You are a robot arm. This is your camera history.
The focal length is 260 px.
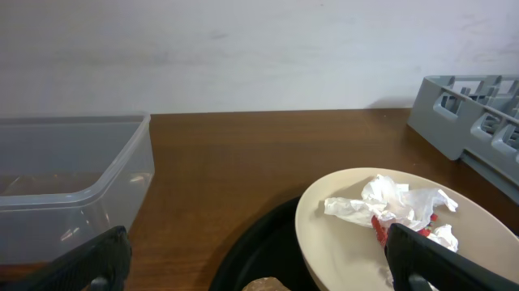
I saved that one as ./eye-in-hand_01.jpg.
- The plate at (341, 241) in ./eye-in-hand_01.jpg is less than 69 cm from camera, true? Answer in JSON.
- {"estimate": true}
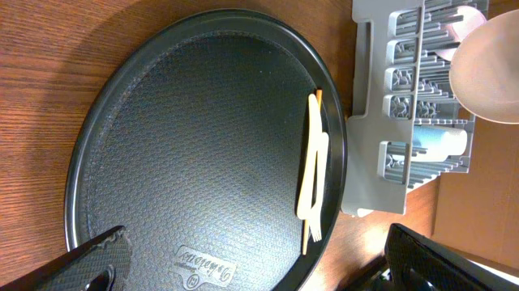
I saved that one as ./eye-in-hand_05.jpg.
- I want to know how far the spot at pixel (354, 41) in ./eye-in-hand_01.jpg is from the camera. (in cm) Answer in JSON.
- {"estimate_cm": 56.9}
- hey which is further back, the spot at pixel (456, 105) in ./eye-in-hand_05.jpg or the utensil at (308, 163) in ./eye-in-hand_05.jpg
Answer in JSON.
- {"estimate": "spot at pixel (456, 105) in ./eye-in-hand_05.jpg"}
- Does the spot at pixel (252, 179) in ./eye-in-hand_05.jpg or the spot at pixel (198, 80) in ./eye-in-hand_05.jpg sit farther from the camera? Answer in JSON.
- {"estimate": "spot at pixel (252, 179) in ./eye-in-hand_05.jpg"}
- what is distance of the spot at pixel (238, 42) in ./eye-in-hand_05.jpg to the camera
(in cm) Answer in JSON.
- {"estimate_cm": 27.3}
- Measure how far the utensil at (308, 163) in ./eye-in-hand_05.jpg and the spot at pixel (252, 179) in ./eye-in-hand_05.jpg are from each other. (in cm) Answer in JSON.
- {"estimate_cm": 10.3}
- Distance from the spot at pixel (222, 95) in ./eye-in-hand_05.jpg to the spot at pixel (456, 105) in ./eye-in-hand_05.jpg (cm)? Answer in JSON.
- {"estimate_cm": 68.9}
